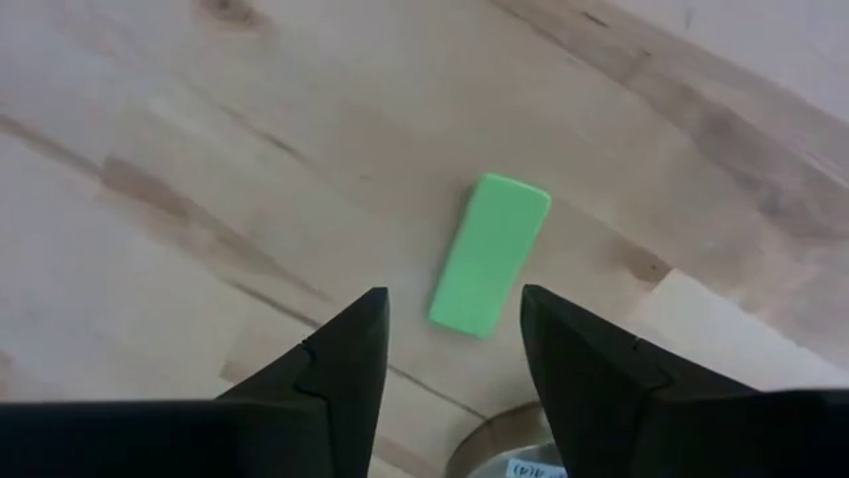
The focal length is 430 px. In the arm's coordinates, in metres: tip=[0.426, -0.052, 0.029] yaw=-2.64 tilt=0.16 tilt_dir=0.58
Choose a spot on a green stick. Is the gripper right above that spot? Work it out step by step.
Green stick: at (490, 255)
Spot straight below the gripper: (471, 266)
Gap right in the picture ≈ 0.006 m
Gap up in the picture ≈ 0.004 m
Picture right, in the arm's axes = (cos(yaw), sin(yaw)) = (cos(-2.64), sin(-2.64)) = (-0.877, -0.481)
Picture up, in the arm's axes = (-sin(yaw), cos(yaw)) = (0.481, -0.877)
Move = gap right × picture right + gap up × picture up = 0.006 × (-0.877, -0.481) + 0.004 × (0.481, -0.877) = (-0.003, -0.006) m
New position = tip + move = (0.426, -0.052) + (-0.003, -0.006) = (0.423, -0.058) m
Length of the move = √((-0.003)² + (-0.006)²) = 0.007 m
Lined up (within 0.02 m)? 0.007 < 0.02, so yes
